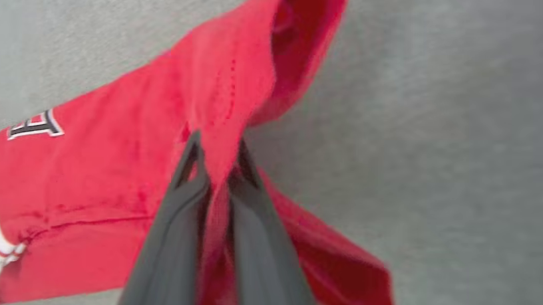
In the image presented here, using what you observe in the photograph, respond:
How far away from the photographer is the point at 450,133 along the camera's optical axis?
0.150 m

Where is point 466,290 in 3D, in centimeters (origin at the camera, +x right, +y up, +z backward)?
(7.9, -5.7, -15.3)

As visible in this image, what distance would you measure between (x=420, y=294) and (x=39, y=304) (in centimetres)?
28.6

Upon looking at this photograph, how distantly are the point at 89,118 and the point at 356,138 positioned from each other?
6.67 inches

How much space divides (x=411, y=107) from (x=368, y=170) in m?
0.034

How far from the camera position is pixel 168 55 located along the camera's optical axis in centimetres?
18.5

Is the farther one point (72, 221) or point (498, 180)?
point (72, 221)

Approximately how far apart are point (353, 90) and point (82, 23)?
19.9 centimetres

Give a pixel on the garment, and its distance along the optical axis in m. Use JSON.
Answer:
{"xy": [106, 164], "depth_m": 0.199}

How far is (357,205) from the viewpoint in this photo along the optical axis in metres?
0.164

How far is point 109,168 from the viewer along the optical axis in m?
0.198

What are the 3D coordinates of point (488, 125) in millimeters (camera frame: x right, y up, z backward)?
(86, 11, -145)

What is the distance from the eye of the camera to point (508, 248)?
0.482 feet

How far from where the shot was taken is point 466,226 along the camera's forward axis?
15.1 centimetres

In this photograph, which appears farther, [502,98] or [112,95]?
[112,95]

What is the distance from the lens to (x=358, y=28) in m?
0.157

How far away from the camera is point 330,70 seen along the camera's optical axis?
0.162 metres
